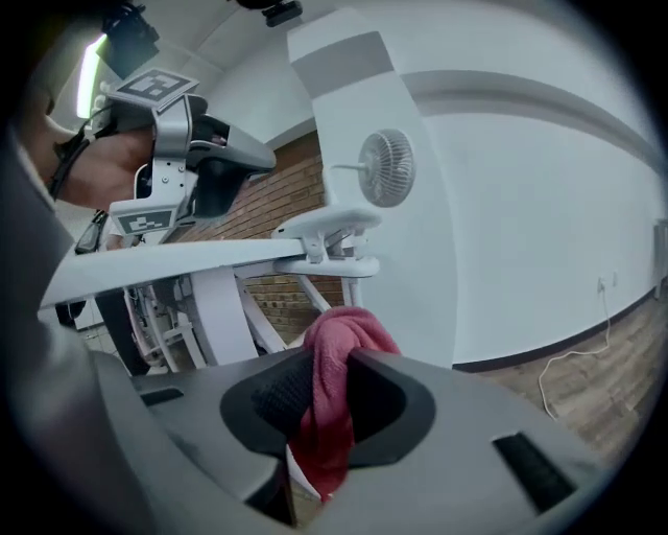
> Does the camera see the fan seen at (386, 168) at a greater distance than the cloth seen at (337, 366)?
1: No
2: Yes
2
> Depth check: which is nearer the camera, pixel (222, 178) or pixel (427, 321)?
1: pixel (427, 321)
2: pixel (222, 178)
2
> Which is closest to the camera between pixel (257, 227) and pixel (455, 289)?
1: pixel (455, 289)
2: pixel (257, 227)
1
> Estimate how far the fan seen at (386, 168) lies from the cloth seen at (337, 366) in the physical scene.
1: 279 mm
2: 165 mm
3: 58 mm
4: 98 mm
1
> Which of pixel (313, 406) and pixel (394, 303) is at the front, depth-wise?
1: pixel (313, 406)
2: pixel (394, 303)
1
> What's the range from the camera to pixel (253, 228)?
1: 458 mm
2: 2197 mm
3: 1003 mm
3
